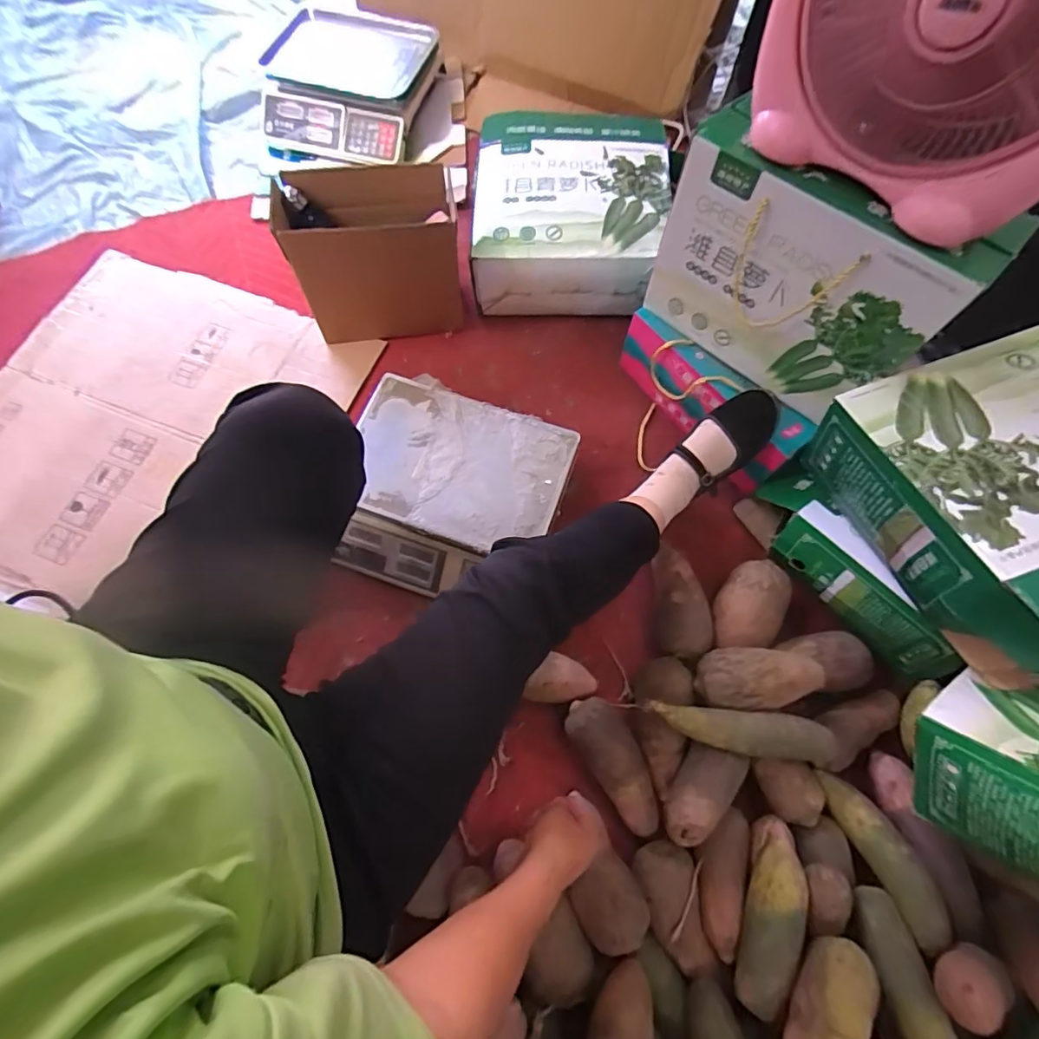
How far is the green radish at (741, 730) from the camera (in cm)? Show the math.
Endpoints: (648, 710), (833, 734)
True size ≈ 24.0 cm
Apparent size = √((833 − 648)² + (734 − 710)²) = 187 px
Focal length ≈ 510 px
Depth = focal length × true size ÷ apparent size = 510 × 24.0 ÷ 187 = 65.5 cm
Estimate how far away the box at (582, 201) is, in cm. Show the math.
Endpoints: (570, 113), (570, 316)
True size ≈ 38.7 cm
Apparent size = 316 − 113 = 203 px
Depth = focal length × true size ÷ apparent size = 510 × 38.7 ÷ 203 = 97.2 cm
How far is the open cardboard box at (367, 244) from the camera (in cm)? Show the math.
Endpoints: (269, 226), (457, 226)
True size ≈ 32.2 cm
Apparent size = 457 − 269 = 188 px
Depth = focal length × true size ÷ apparent size = 510 × 32.2 ÷ 188 = 87.4 cm
